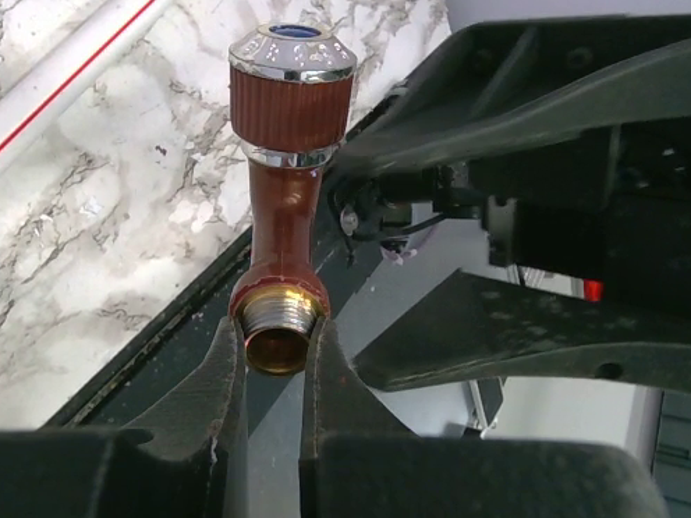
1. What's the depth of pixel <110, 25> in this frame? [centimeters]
32.7cm
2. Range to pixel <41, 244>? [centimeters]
30.1cm
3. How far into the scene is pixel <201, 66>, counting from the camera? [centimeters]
39.4cm
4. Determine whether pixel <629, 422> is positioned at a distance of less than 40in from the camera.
Nope
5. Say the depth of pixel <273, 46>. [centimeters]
14.6cm
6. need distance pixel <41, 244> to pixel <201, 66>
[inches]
6.9in
